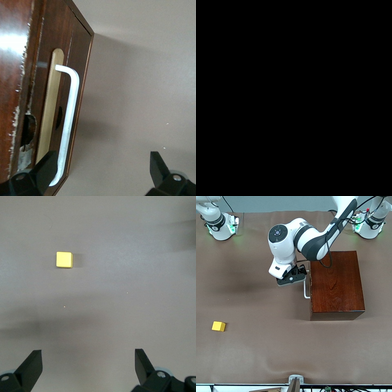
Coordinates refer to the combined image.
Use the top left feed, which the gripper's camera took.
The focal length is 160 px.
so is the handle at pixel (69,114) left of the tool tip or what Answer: Yep.
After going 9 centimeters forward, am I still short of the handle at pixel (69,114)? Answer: Nope.
